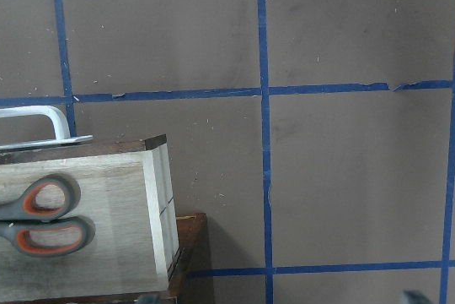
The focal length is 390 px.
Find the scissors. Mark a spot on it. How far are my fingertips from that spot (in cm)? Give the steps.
Where the fingertips would meet: pixel (277, 302), depth ≈ 16.0 cm
Scissors: pixel (26, 222), depth ≈ 35.9 cm
Ahead = object depth - fingertip depth = 35.9 - 16.0 = 19.9 cm
Right of the fingertips ≈ -21.6 cm
Down from the fingertips ≈ -0.1 cm
Straight-line distance = √(ahead² + right² + down²) = √(19.9² + (-21.6)² + (-0.1)²) = 29.4 cm
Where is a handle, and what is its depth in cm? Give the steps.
Position in the image: (34, 239)
Edges: (37, 223), (38, 257)
Apparent size = √((38 - 37)² + (257 - 223)²) = 34 px
Physical size ≈ 3.3 cm
Distance from the camera = focal length · physical size / apparent size = 390 · 3.3 / 34 = 37.9 cm
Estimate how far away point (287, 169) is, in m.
0.504
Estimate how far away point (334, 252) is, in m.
0.525
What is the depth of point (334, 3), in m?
0.467
